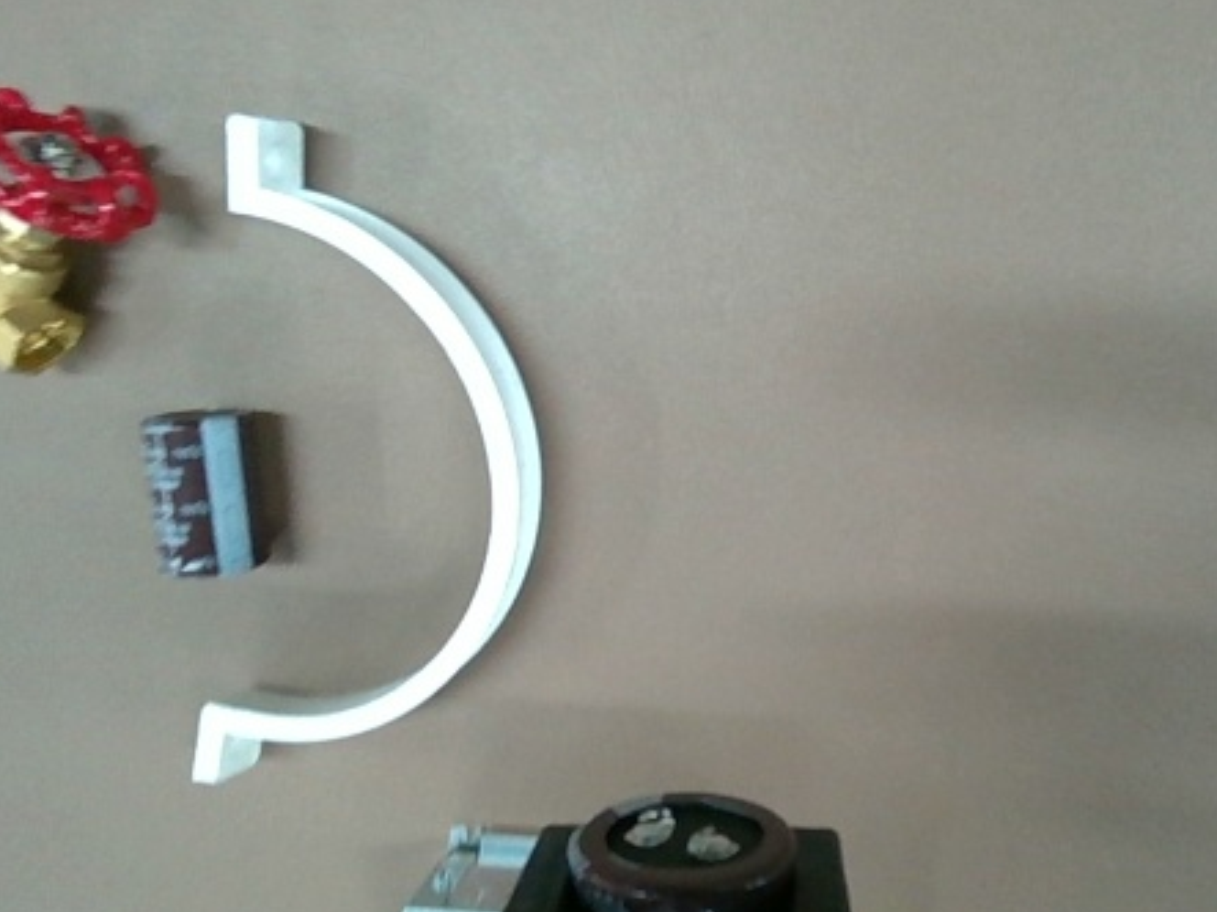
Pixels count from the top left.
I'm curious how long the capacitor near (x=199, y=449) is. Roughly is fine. close to 5cm
